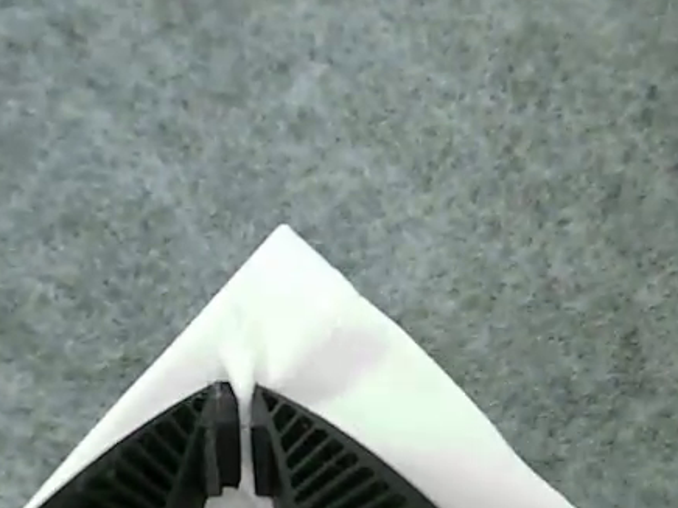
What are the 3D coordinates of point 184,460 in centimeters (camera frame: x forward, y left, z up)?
(10.3, 2.3, -3.1)

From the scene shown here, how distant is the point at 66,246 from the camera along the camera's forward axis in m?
0.118

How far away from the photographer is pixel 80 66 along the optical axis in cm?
11.6

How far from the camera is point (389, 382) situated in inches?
4.92

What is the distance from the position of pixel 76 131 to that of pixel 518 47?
0.077 metres

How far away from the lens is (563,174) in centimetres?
13.1

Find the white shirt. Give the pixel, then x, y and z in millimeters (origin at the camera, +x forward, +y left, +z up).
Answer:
(307, 325), at (122, 5, -12)

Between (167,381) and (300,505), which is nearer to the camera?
(300,505)

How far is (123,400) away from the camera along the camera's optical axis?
0.122m

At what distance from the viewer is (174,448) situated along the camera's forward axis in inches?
4.22

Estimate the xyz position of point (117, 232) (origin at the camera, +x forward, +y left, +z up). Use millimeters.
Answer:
(119, 38, 4)

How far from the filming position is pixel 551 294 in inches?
5.24

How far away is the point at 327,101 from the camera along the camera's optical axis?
123 mm

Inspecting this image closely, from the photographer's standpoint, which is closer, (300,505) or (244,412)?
(300,505)

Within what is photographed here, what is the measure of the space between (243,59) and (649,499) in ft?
0.366

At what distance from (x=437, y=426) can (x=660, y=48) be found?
0.252 feet

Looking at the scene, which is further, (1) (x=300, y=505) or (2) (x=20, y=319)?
(2) (x=20, y=319)

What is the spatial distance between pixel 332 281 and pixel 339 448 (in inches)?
1.23
